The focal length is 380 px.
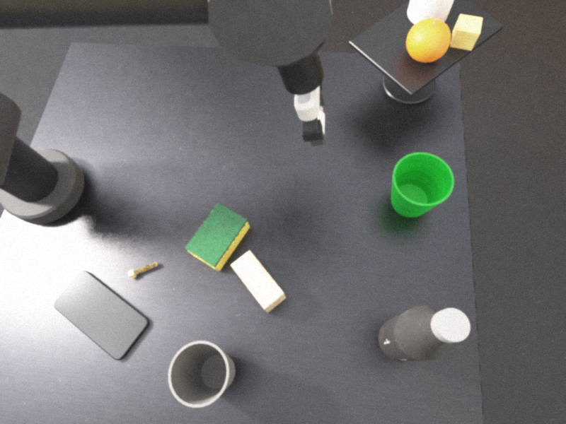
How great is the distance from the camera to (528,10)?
1.884 meters

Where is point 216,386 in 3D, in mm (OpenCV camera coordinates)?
(-97, 252, 557)

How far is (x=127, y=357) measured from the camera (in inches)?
22.94

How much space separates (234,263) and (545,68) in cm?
187.5

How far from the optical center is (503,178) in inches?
61.81

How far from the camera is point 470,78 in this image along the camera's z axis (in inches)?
69.29

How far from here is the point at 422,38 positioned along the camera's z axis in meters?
0.555

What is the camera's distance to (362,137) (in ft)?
2.288

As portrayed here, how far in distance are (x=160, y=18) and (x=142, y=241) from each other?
16.05 inches

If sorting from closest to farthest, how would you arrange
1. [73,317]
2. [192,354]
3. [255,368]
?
[192,354]
[255,368]
[73,317]

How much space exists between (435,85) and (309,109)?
1.300ft

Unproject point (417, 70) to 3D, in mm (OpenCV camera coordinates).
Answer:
(209, -219, 595)

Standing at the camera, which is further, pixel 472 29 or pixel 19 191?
pixel 19 191

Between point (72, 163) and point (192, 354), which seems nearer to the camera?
point (192, 354)

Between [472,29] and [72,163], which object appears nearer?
[472,29]

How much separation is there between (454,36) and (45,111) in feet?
2.492

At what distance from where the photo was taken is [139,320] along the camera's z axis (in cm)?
59.4

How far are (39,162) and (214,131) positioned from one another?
0.961ft

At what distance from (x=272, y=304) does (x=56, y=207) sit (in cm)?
40.3

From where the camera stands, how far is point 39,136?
29.33 inches

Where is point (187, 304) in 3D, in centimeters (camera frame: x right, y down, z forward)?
(-15.0, 14.6, 60.7)

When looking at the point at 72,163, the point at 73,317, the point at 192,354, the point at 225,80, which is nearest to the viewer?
the point at 192,354

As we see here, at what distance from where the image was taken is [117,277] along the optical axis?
63.0 centimetres
